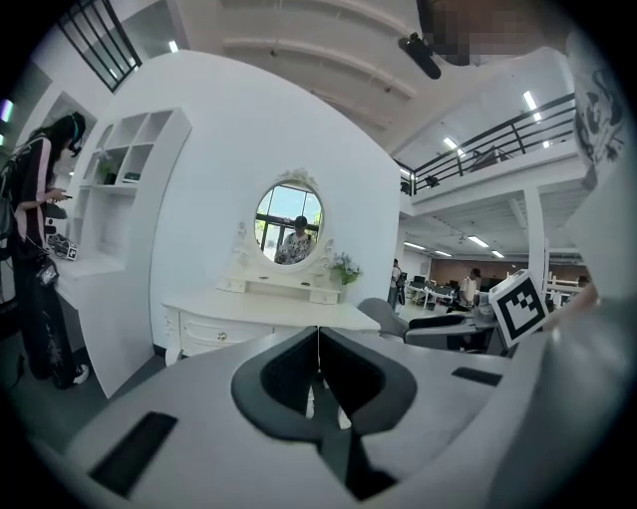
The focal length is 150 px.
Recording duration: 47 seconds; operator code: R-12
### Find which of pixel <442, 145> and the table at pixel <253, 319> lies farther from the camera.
Pixel <442, 145>

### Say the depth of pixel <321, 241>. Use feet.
Around 3.3 ft

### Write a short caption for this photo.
Gripper facing a vanity in a bright open office

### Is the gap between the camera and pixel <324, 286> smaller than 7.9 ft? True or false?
True

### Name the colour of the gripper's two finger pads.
The gripper's finger pads are black.

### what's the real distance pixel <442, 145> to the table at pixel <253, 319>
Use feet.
Around 20.2 ft

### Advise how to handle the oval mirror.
Gently, by its frame, avoiding the glass.

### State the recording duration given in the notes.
The recording duration is 47 seconds.

